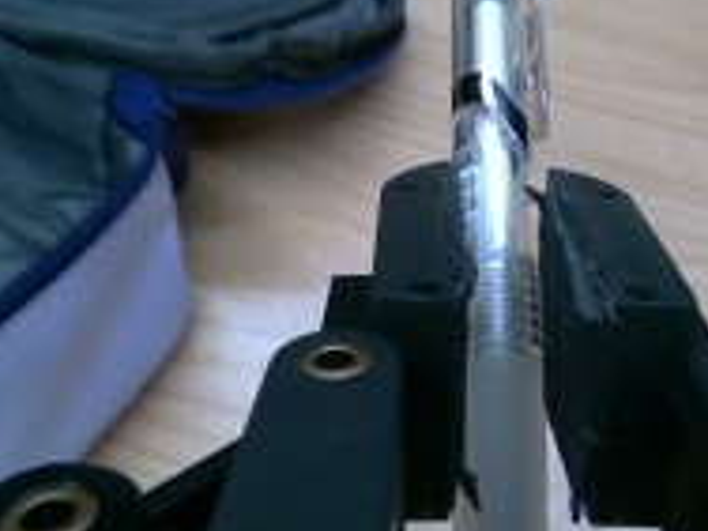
Prompt: what depth is the spot at [47, 419] at
Reply in plain English.
Response: The z-distance from the camera to the spot at [47, 419] is 15.3 centimetres.

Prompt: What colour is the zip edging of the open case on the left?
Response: Dark blue

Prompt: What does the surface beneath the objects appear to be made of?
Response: The surface appears to be made of light wood or a wood-effect material.

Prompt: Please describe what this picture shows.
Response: The picture shows a clear-barrelled pen positioned between the two jaws of a gripper, with an open zipped case to the left.

Prompt: How much is the distance from the spot at [570, 374] to the pen near [502, 77]? Reply in plain English.
Response: The spot at [570, 374] and the pen near [502, 77] sit about 6.0 centimetres from each other.

